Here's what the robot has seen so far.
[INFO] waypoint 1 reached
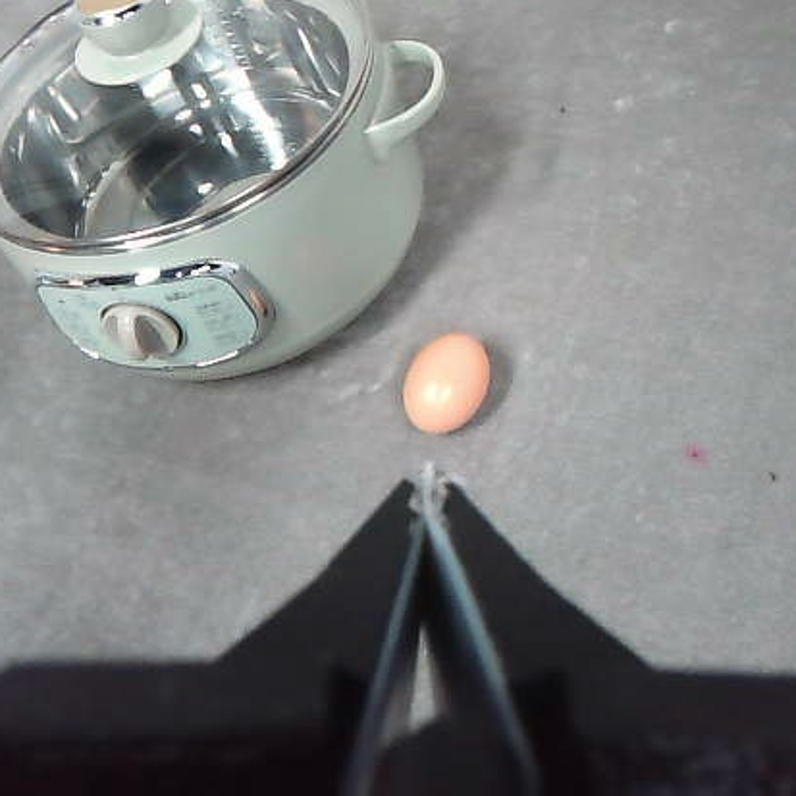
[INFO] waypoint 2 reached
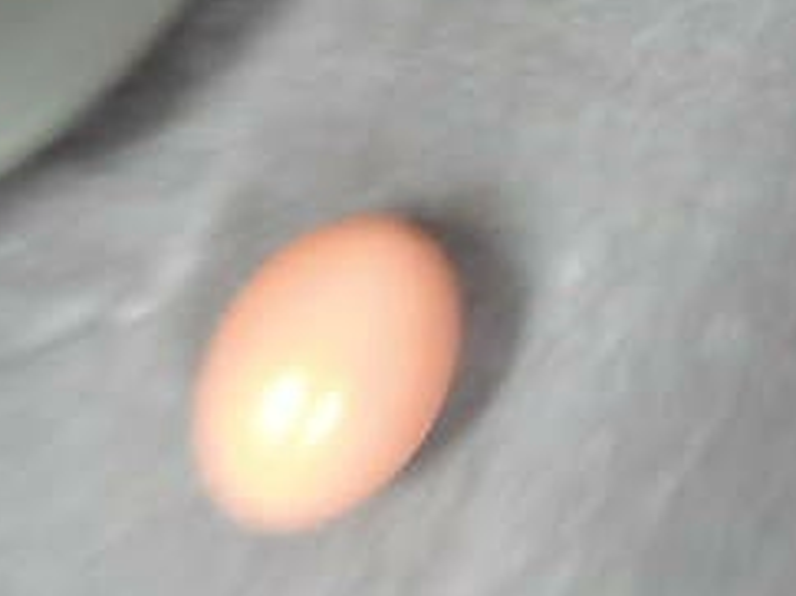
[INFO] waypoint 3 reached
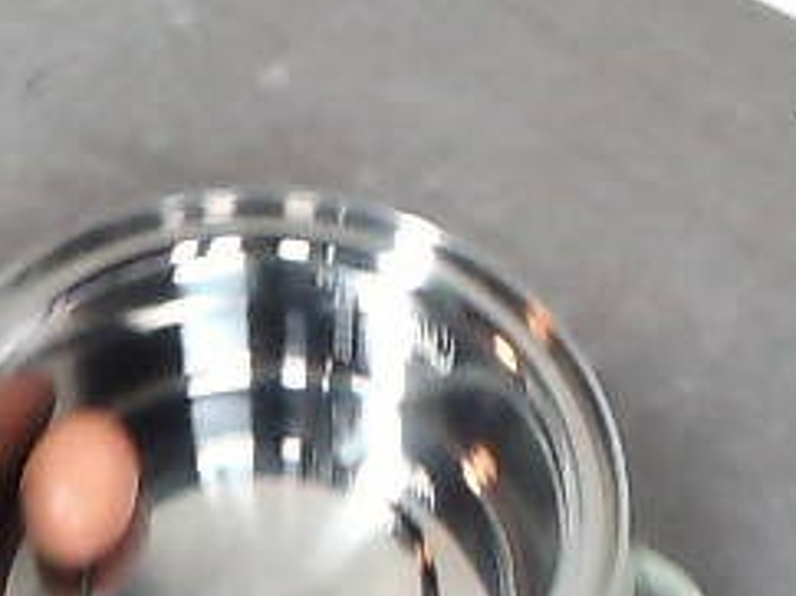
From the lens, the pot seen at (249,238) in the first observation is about 16.6 inches away.
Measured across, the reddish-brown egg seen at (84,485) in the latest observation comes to 1.6 inches.
